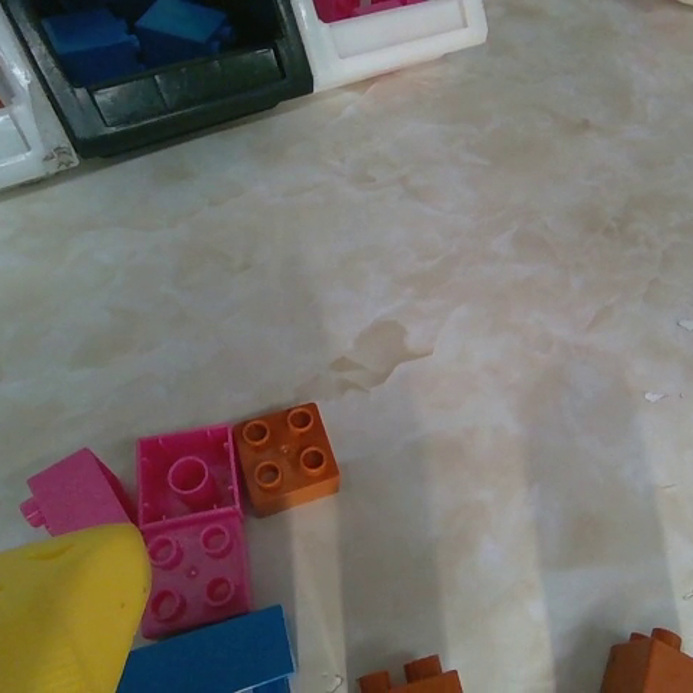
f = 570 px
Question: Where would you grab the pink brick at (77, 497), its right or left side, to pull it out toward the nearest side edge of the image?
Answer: left

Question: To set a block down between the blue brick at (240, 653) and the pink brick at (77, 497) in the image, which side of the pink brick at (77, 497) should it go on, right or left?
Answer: right

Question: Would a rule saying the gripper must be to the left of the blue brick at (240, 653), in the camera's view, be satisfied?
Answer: no

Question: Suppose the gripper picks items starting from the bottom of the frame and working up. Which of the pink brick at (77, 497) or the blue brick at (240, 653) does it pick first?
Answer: the blue brick

